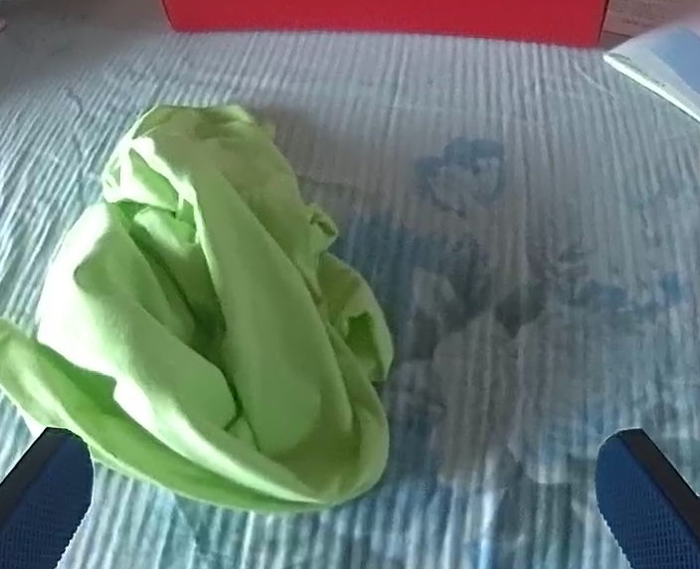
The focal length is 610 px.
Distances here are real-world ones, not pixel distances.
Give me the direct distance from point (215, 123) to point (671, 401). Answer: The segment joining point (215, 123) and point (671, 401) has a length of 33.9 cm.
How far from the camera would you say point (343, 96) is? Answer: The range from the camera to point (343, 96) is 43.8 cm.
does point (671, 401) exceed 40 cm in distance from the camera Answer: Nope
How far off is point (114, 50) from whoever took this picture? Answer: Judging by eye, point (114, 50) is 50.9 cm from the camera.
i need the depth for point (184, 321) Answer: Point (184, 321) is at a depth of 29.0 cm.
